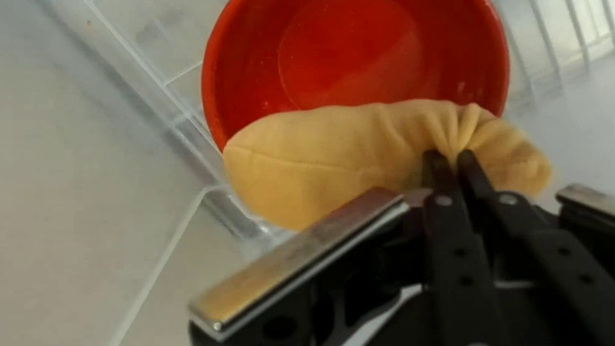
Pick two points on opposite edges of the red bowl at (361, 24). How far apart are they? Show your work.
True size ≈ 14.1 cm
Opposite edges: (205, 53), (497, 15)
Size in pixels = √((497 - 205)² + (53 - 15)²) = 294 px
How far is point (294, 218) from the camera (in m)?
0.172
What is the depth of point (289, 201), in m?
0.170
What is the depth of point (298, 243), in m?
0.108
